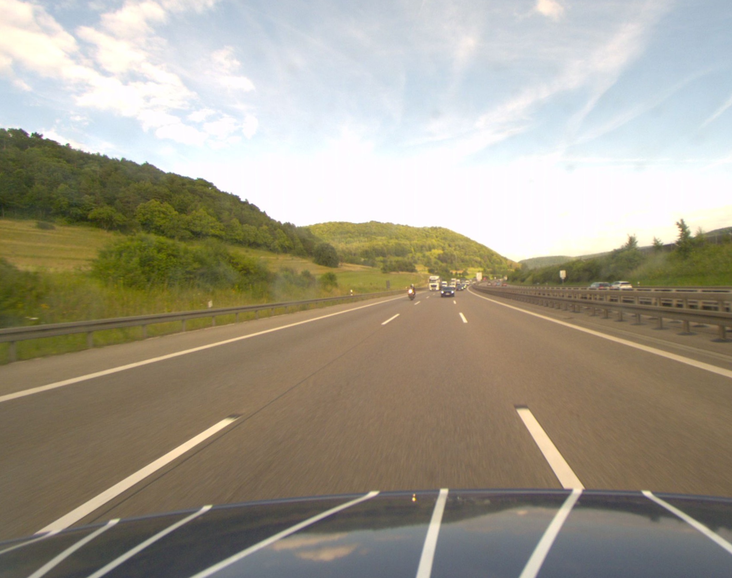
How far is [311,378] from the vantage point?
7.61 m

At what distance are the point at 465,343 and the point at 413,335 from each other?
108 inches

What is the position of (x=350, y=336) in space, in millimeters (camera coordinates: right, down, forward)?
(-395, 1621, 13963)

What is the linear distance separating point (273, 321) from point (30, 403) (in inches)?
541

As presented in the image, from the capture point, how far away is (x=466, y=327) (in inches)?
582

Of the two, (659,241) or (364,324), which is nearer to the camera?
(364,324)

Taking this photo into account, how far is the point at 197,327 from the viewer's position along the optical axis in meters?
18.3

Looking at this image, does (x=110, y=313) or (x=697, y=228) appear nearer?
(x=110, y=313)

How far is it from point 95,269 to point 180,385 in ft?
62.9

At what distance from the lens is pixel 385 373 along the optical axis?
768 cm

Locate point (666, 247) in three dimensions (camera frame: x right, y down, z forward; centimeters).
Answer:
(5390, -747, 6159)

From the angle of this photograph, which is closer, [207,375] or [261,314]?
[207,375]

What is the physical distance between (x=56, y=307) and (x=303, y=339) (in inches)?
437

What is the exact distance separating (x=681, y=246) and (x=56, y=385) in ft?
217

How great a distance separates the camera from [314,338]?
1364 centimetres

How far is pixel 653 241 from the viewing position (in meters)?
59.7

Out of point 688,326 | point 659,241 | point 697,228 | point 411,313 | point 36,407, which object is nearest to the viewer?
point 36,407

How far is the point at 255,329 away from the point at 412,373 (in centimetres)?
1135

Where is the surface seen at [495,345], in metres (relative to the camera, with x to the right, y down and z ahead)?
(3.50, 1.54, 10.08)

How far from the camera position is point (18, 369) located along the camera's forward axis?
10.6 metres

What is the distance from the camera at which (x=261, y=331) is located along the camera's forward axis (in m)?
16.7

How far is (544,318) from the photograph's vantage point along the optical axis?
16810 mm

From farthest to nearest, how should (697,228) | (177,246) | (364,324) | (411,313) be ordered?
(697,228) > (177,246) > (411,313) > (364,324)
